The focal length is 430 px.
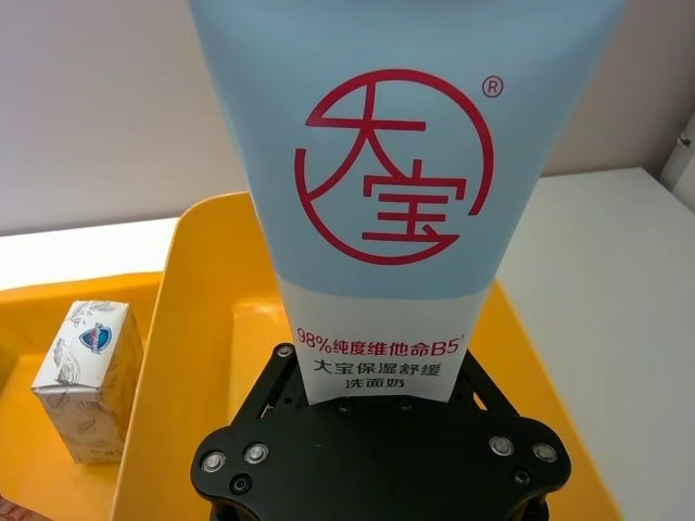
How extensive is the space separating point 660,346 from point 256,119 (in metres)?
0.367

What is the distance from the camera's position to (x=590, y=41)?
6.1 centimetres

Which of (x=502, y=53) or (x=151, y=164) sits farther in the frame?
(x=151, y=164)

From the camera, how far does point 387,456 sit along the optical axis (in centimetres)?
10.2

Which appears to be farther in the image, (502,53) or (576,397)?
(576,397)

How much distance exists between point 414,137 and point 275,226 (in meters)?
0.032

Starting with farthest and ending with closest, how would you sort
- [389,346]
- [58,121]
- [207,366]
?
1. [58,121]
2. [207,366]
3. [389,346]

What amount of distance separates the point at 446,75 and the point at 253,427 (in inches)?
3.73

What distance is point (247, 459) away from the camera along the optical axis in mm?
104

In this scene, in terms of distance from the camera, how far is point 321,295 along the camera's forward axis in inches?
3.57

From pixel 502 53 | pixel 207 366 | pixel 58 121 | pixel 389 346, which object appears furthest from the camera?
pixel 58 121

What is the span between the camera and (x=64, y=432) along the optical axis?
9.35 inches

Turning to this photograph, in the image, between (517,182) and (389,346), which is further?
(389,346)

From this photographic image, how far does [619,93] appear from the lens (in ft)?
1.329

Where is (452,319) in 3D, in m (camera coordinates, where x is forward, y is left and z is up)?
(0.093, -0.023, -0.013)

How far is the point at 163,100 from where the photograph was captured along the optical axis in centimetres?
35.5

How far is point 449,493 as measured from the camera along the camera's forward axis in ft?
0.305

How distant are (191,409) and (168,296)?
0.069 m

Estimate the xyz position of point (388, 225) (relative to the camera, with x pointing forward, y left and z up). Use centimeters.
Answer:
(7.8, -0.7, 0.6)

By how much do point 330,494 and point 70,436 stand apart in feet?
0.723

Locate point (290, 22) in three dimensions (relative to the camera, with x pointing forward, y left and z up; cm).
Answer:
(5.9, 0.8, 3.3)

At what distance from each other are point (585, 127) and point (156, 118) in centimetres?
41.1

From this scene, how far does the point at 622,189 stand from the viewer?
458mm
